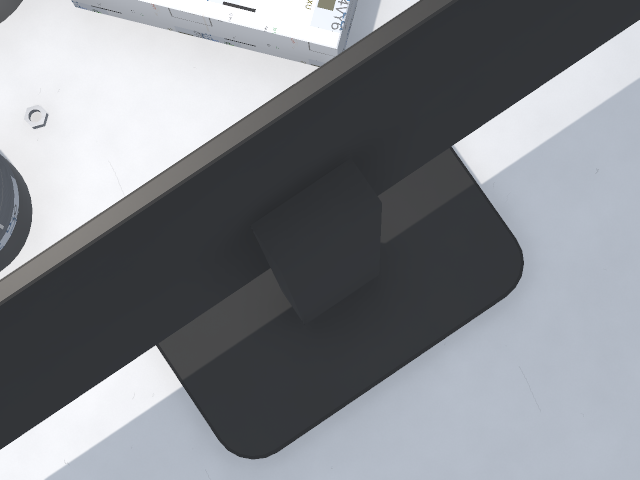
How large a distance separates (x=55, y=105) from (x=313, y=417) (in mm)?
256

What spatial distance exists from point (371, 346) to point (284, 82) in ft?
0.579

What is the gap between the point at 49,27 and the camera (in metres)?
1.051

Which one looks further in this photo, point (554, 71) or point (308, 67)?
point (308, 67)

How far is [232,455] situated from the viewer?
3.310 ft

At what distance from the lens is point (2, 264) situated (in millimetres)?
1018

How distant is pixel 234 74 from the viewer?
3.420 feet

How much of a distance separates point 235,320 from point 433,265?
0.126 meters

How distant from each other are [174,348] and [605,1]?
0.359m

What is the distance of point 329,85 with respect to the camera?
0.600m

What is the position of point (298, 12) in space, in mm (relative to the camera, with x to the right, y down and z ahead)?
(-13, -136, 987)

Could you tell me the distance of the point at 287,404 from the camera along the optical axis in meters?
1.002

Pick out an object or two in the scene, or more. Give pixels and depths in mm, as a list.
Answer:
- monitor (305, 230): 744 mm

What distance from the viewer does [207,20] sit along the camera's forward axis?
3.271 ft

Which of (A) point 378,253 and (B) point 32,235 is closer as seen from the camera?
(A) point 378,253

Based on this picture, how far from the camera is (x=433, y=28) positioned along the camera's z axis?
0.620 meters

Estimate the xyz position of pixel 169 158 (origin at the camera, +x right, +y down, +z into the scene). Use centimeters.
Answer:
(-9.5, -5.1, 103.6)

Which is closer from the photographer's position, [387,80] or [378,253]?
[387,80]
